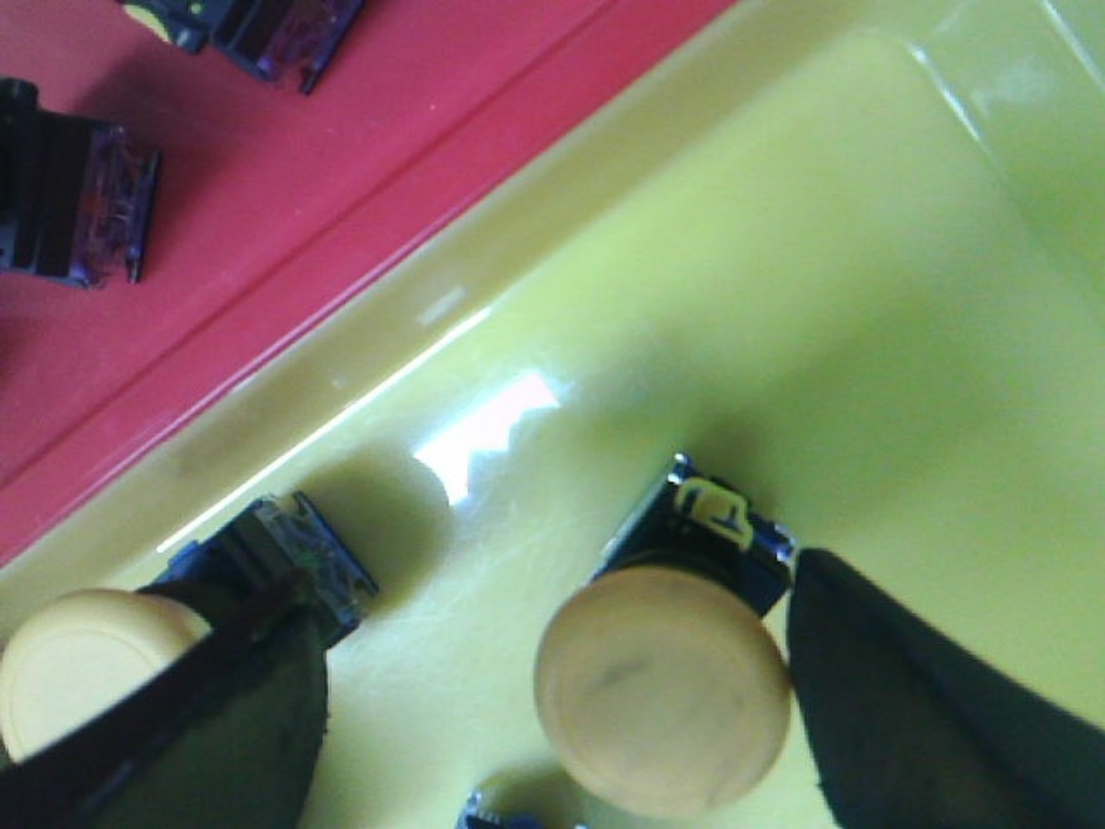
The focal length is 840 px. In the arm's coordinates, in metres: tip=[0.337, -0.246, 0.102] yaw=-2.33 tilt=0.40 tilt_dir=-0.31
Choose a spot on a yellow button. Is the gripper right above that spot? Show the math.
Yellow button: pixel (662, 686)
Spot straight below the gripper: (564, 624)
Error right in the image: about 0.013 m
Error up in the image: about -0.007 m
Image right, in the arm's axes = (cos(yaw), sin(yaw)) = (cos(-2.33), sin(-2.33)) = (-0.688, -0.725)
Image up, in the arm's axes = (-sin(yaw), cos(yaw)) = (0.725, -0.688)
Move = error right * image right + error up * image up = 0.013 * (-0.688, -0.725) + (-0.007) * (0.725, -0.688) = (-0.014, -0.005) m
Goal = tip + move = (0.337, -0.246) + (-0.014, -0.005) = (0.323, -0.251) m
Length of the move = sqrt((-0.014)^2 + (-0.005)^2) = 0.015 m
Lined up (within 0.02 m)? 0.015 < 0.02, so yes
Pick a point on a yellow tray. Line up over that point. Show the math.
Yellow tray: pixel (807, 266)
Spot straight below the gripper: (564, 624)
Error right in the image: about 0.043 m
Error up in the image: about 0.060 m
Image right, in the arm's axes = (cos(yaw), sin(yaw)) = (cos(-2.33), sin(-2.33)) = (-0.688, -0.725)
Image up, in the arm's axes = (-sin(yaw), cos(yaw)) = (0.725, -0.688)
Move = error right * image right + error up * image up = 0.043 * (-0.688, -0.725) + 0.060 * (0.725, -0.688) = (0.014, -0.072) m
Goal = tip + move = (0.337, -0.246) + (0.014, -0.072) = (0.351, -0.318) m
Length of the move = sqrt(0.014^2 + (-0.072)^2) = 0.073 m
Already lined up (within 0.02 m)? 0.073 >= 0.02, so no
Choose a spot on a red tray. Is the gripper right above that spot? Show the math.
Red tray: pixel (294, 197)
Spot straight below the gripper: (564, 624)
Error right in the image: about -0.077 m
Error up in the image: about 0.083 m
Image right, in the arm's axes = (cos(yaw), sin(yaw)) = (cos(-2.33), sin(-2.33)) = (-0.688, -0.725)
Image up, in the arm's axes = (-sin(yaw), cos(yaw)) = (0.725, -0.688)
Move = error right * image right + error up * image up = -0.077 * (-0.688, -0.725) + 0.083 * (0.725, -0.688) = (0.113, -0.001) m
Goal = tip + move = (0.337, -0.246) + (0.113, -0.001) = (0.450, -0.247) m
Length of the move = sqrt(0.113^2 + (-0.001)^2) = 0.113 m
Lined up (within 0.02 m)? 0.113 >= 0.02, so no
